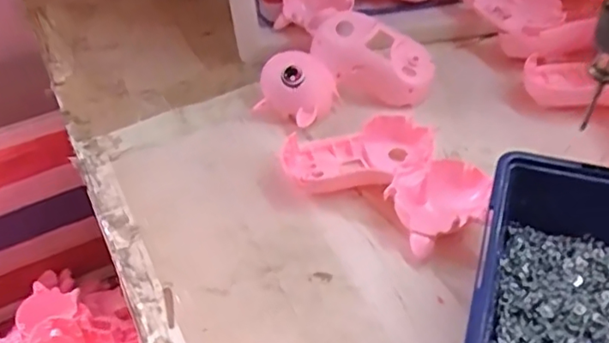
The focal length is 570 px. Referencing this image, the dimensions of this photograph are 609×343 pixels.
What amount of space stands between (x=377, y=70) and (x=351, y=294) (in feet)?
0.688

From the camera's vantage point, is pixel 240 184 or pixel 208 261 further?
pixel 240 184

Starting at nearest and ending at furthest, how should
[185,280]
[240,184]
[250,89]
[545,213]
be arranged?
[545,213], [185,280], [240,184], [250,89]

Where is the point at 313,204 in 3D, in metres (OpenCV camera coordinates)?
(0.007, 0.025, 0.434)

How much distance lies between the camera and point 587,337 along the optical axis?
332mm

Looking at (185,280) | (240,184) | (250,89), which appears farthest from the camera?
(250,89)

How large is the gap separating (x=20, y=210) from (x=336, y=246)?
0.866m

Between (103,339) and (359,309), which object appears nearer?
(359,309)

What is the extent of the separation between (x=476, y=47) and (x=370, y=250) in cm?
27.0

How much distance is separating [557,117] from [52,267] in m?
1.044

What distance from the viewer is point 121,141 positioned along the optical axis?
506mm

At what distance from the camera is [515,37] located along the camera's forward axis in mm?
516

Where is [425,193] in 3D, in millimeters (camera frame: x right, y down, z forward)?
(90, 16, 422)

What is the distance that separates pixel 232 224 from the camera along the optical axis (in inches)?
17.25

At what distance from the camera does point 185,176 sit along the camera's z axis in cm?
47.2

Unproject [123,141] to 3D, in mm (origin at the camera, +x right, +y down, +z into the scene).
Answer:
(-160, -27, 505)

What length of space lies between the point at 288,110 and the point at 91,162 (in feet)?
0.572

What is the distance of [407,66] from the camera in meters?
0.491

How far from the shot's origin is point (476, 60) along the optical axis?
0.561 m

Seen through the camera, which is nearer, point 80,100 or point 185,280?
point 185,280

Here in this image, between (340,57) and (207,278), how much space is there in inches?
8.72

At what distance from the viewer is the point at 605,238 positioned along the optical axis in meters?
0.358

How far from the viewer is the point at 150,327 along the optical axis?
372mm
